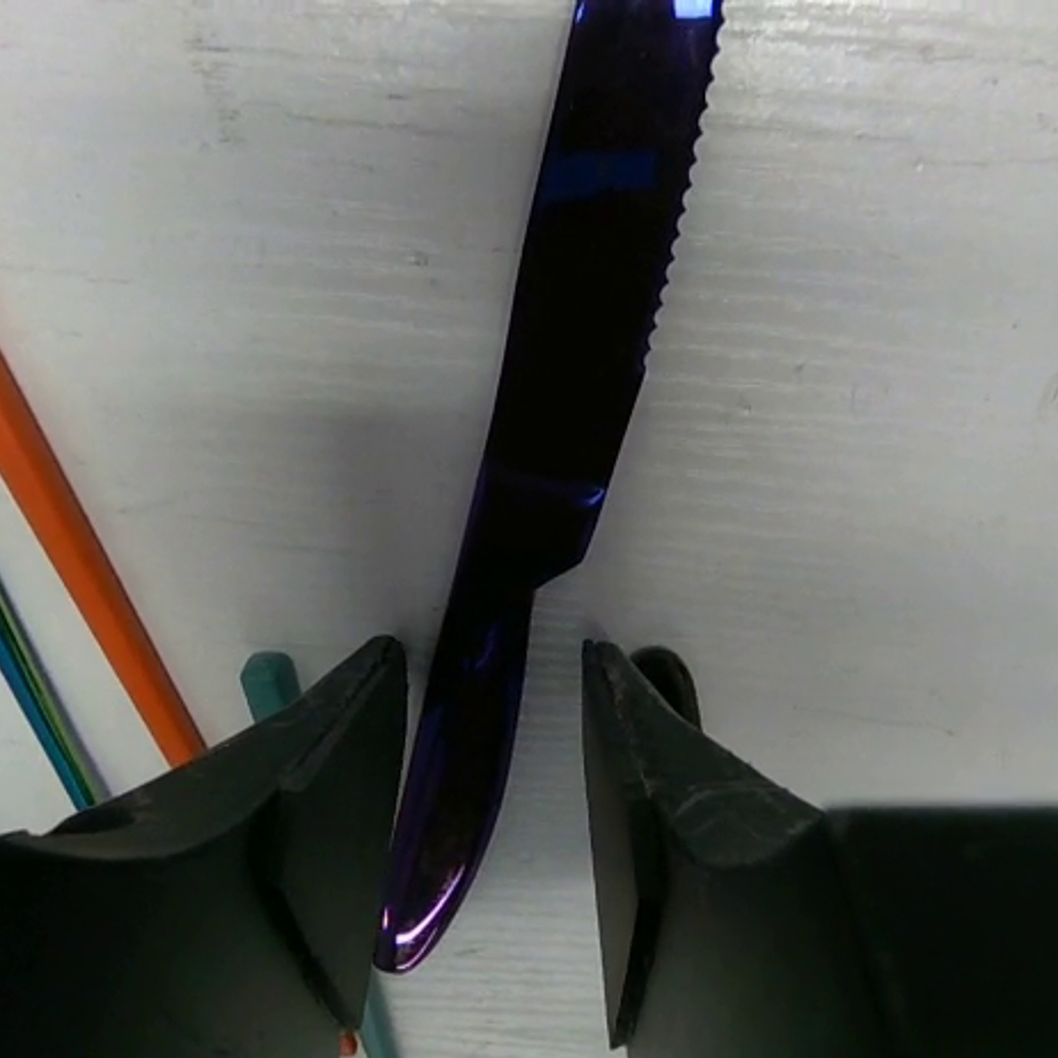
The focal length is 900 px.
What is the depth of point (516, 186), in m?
0.115
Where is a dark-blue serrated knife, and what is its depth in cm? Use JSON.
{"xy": [575, 344], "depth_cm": 12.3}
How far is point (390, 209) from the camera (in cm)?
11.7
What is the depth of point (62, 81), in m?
0.110
